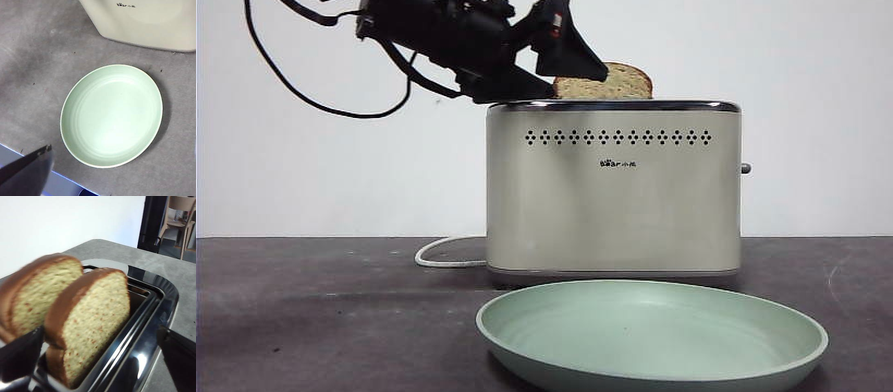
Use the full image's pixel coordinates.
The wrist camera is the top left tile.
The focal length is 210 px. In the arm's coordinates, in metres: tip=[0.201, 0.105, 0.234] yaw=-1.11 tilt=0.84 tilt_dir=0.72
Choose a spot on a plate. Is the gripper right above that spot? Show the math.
Plate: pixel (111, 114)
Going straight down, the gripper lands at: (163, 184)
Gap right in the image ~ -0.087 m
Gap up in the image ~ 0.124 m
Image right, in the arm's axes = (cos(yaw), sin(yaw)) = (cos(-1.11), sin(-1.11)) = (0.445, -0.896)
Image up, in the arm's axes = (-sin(yaw), cos(yaw)) = (0.896, 0.445)
Move = gap right * image right + gap up * image up = -0.087 * (0.445, -0.896) + 0.124 * (0.896, 0.445) = (0.072, 0.133) m
New position = tip + move = (0.201, 0.105) + (0.072, 0.133) = (0.273, 0.238) m
Distance to move = sqrt(0.072**2 + 0.133**2) = 0.151 m
Lined up (within 0.02 m)? 0.151 >= 0.02, so no
